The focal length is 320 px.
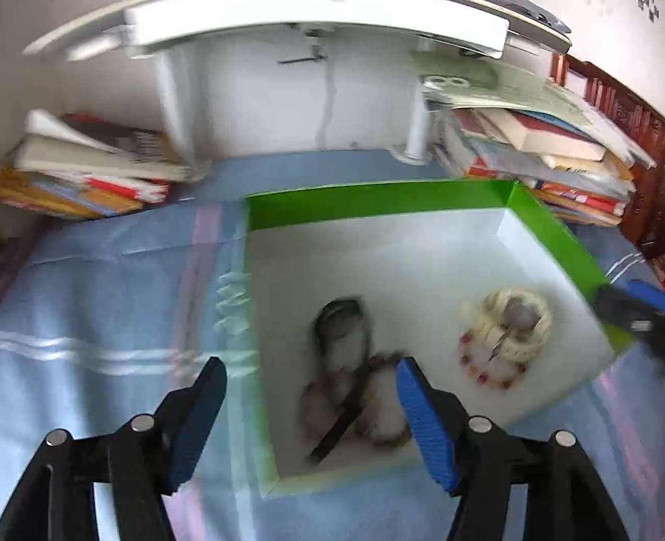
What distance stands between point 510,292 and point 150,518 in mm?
253

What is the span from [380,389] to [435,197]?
0.173 meters

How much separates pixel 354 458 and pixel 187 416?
0.134 metres

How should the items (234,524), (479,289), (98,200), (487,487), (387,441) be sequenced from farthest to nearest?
(98,200), (479,289), (387,441), (234,524), (487,487)

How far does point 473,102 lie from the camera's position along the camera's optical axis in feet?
0.741

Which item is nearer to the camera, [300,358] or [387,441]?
[387,441]

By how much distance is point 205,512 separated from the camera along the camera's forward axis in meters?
0.136

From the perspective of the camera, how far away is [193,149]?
0.392m

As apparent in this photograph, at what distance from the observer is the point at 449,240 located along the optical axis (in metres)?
0.307

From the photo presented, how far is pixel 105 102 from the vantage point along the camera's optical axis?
0.341 metres

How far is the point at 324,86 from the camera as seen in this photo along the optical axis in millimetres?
423

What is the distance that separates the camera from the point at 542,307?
202 millimetres

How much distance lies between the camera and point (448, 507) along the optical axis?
0.144 meters

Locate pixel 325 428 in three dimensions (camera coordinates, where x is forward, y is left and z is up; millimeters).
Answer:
(181, 3, -98)

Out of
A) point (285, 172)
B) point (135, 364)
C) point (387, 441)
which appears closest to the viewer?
point (387, 441)

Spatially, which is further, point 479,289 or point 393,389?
point 479,289

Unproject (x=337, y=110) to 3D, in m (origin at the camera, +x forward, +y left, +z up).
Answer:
(0.456, -0.012, 0.253)

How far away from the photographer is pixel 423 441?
0.263 feet

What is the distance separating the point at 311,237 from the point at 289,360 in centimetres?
10.9

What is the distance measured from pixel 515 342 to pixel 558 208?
262 millimetres

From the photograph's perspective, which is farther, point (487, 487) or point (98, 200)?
point (98, 200)

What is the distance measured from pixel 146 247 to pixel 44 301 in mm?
137

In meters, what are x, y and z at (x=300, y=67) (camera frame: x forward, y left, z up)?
(0.394, 0.041, 0.298)
